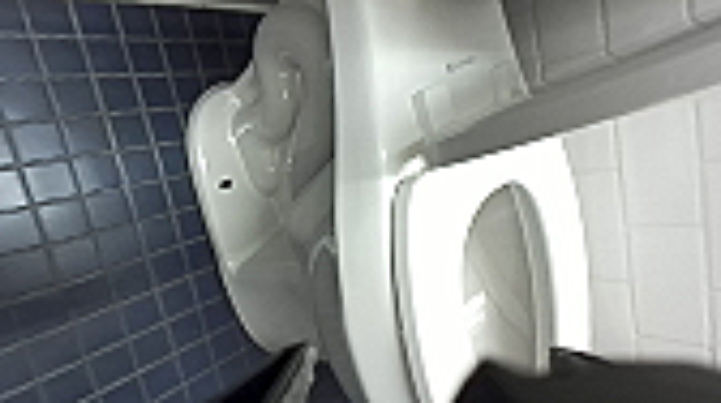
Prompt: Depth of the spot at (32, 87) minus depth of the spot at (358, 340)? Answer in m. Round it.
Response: Approx. 0.17 metres.

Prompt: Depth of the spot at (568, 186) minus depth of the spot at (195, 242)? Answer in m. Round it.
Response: Approx. -0.15 metres.

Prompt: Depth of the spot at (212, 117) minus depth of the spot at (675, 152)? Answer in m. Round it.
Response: Approx. 0.14 metres.

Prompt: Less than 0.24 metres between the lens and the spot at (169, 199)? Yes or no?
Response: No.

